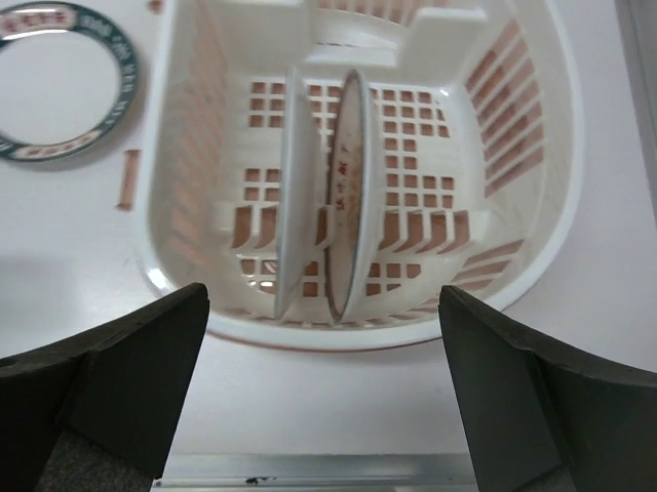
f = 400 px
In the gripper's forward direction, the gap from the tips to the dish rack @ (473, 77) measures 14 in.
Measured against the claw, the dish rack @ (473, 77) lies right.
